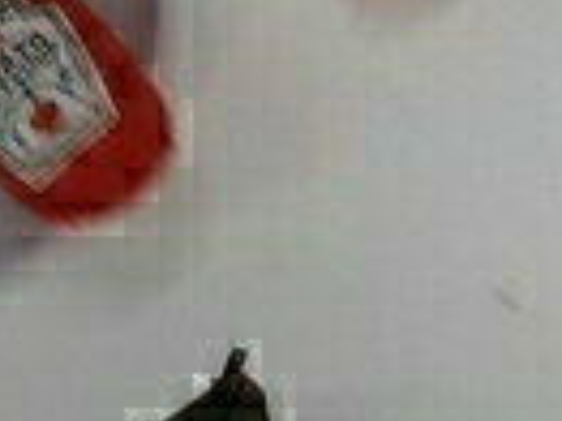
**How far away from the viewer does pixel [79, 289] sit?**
53.8cm

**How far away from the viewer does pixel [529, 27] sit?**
55.4cm

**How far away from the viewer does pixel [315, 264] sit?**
54.8cm

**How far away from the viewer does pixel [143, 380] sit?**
54.2cm

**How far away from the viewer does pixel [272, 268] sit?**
54.7cm

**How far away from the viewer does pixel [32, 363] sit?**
53.7cm

